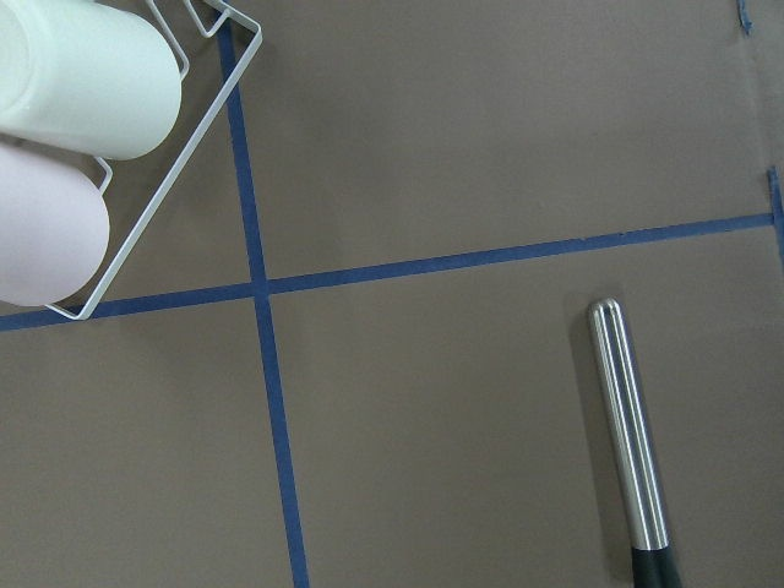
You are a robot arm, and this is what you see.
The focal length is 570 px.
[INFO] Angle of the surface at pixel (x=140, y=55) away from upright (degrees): 30°
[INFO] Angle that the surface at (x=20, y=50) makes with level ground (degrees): 22°
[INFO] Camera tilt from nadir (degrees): 9°
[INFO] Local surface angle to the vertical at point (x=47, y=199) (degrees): 16°
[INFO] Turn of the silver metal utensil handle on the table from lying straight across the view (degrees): 81°
